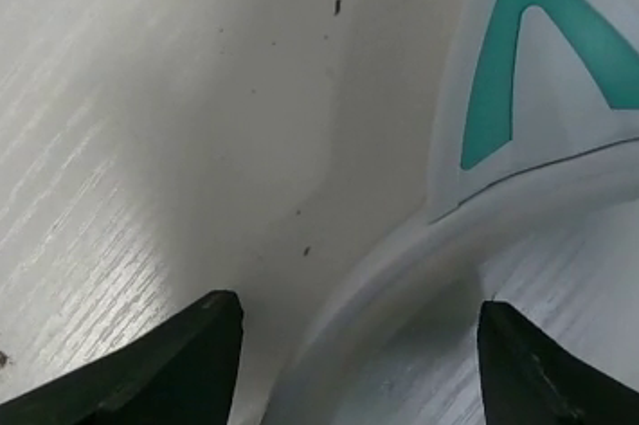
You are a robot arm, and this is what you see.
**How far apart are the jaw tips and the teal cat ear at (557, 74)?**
6.3 centimetres

